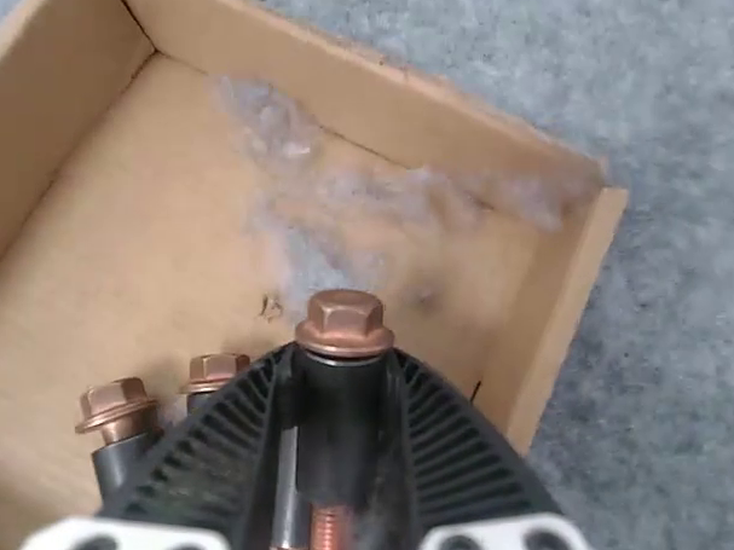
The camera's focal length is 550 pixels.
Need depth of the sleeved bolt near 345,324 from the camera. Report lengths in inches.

Around 4.6 in.

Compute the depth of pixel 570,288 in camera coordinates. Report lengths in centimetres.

14.1 cm or so.

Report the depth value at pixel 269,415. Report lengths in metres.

Estimated at 0.103 m.

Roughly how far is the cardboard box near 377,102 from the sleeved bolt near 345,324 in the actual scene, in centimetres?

Looks like 8.4 cm.

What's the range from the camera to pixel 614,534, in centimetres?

Somewhere near 16.8 cm.

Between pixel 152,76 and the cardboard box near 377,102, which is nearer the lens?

The nearer one is the cardboard box near 377,102.

